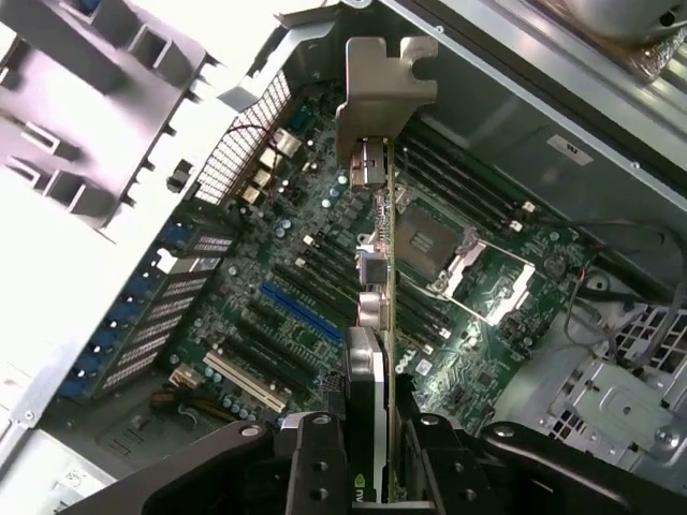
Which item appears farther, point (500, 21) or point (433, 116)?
point (500, 21)

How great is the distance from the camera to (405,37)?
10.32 inches

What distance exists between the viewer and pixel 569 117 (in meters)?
0.244

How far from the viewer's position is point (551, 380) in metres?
0.405

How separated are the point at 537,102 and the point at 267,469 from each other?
243 millimetres

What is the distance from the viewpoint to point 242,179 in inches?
14.52

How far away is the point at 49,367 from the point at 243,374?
16.7 centimetres

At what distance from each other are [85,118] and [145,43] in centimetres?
10.0

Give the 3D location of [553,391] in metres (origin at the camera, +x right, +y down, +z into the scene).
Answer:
(0.204, 0.124, 0.406)

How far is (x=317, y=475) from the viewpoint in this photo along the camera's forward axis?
3.19 inches

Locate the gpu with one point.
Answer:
(383, 281)

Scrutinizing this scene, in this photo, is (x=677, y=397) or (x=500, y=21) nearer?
(x=677, y=397)

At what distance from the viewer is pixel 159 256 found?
0.286 meters

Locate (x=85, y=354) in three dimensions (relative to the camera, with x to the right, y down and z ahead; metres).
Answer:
(-0.167, 0.060, 0.273)

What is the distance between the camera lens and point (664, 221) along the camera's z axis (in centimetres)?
28.0

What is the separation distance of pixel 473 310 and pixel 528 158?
5.62 inches

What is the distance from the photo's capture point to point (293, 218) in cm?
39.4

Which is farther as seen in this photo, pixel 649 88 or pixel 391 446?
pixel 649 88
